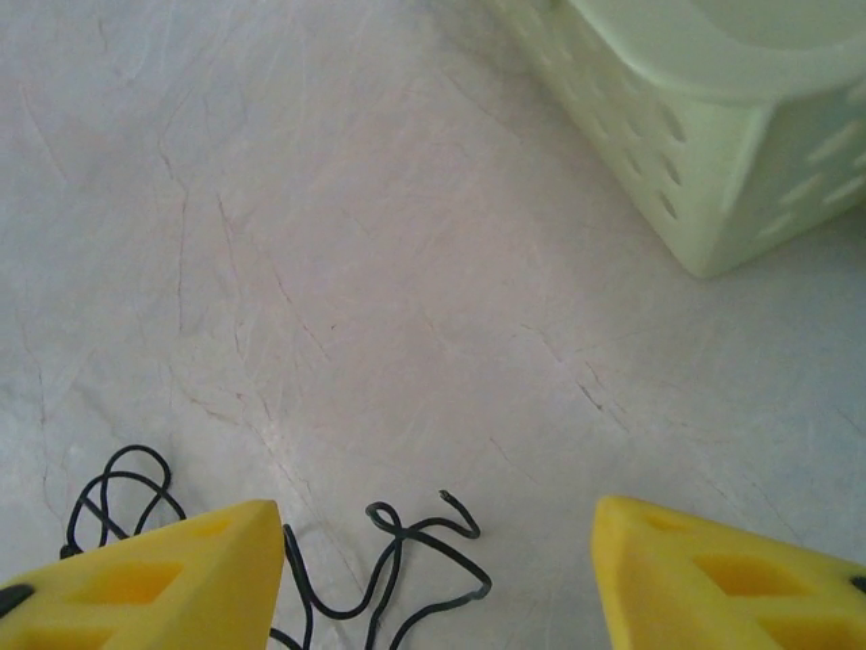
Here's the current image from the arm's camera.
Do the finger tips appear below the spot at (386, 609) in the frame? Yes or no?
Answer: no
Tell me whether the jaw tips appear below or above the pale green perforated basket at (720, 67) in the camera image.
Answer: below
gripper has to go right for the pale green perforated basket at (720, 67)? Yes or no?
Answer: yes
